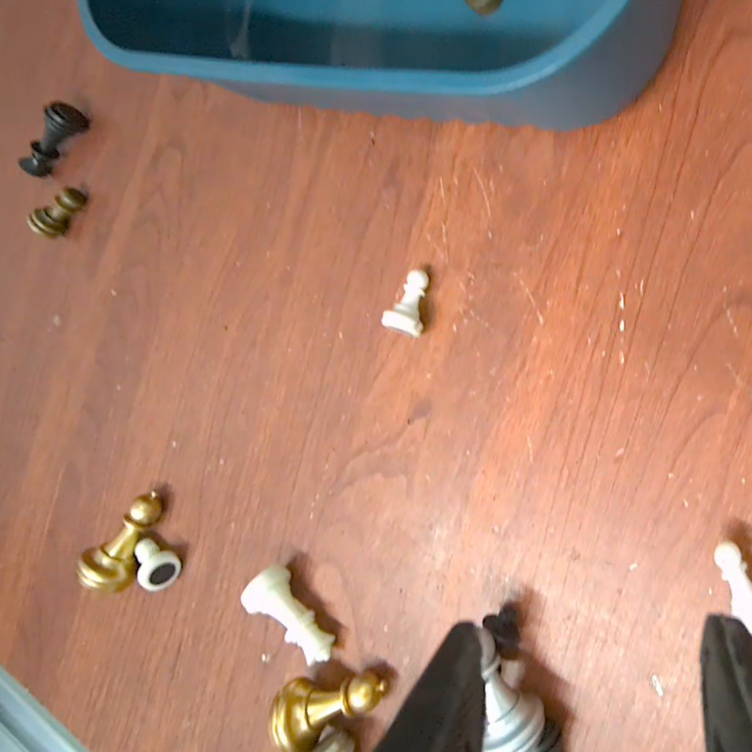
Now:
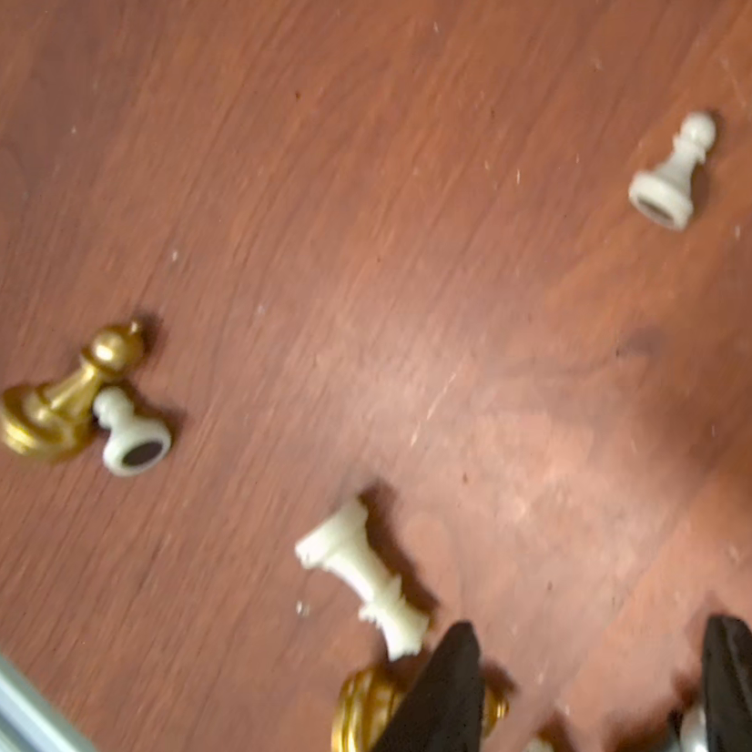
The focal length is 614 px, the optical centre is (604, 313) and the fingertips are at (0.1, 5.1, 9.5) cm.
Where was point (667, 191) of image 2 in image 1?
[401, 318]
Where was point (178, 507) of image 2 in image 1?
[189, 609]
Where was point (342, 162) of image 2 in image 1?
[253, 358]
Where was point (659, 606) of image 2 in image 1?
[464, 581]
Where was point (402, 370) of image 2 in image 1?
[299, 473]
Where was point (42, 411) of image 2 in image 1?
[105, 559]
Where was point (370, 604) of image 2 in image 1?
[290, 632]
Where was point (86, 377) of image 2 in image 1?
[128, 532]
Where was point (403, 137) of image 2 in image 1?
[280, 332]
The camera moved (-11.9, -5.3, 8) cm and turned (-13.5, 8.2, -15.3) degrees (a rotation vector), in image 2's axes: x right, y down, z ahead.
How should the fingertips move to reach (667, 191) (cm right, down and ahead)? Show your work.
In image 1: (401, 318)
Lens distortion: small
Corrected for the turn = (401, 318) rotated by (13.5, -8.2, 15.3) degrees = (316, 95)
Parallax in x = 316 - 667 = -351 px
Pixels from centre = 316 - 604 = -288 px
Depth = (focal length * move right - pixels from centre * move ahead) / parallax = (614 * (-11.9) - (-288) * 8) / (-351) = (-7306.6 - (-2304)) / (-351) = -5002.6 / (-351) = 14.3 cm
Right of the camera ≈ 1.5 cm
Down from the camera ≈ -2.6 cm
Offset = (right, down, depth) - fingertips = (1.5, -2.6, 14.3) - (0.1, 5.1, 9.5) = (1.4, -7.7, 4.8) cm
Between the fingers? no
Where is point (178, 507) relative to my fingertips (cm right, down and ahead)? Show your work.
In image 1: (189, 609)
Lens distortion: small, but non-square pixels can throw off triangulation
Depth ≈ 18.7 cm
Right of the camera ≈ -13.0 cm
Down from the camera ≈ 5.5 cm
Offset = (right, down, depth) - fingertips = (-13.0, 5.5, 18.7) - (0.1, 5.1, 9.5) = (-13.1, 0.4, 9.2) cm
Between the fingers? no
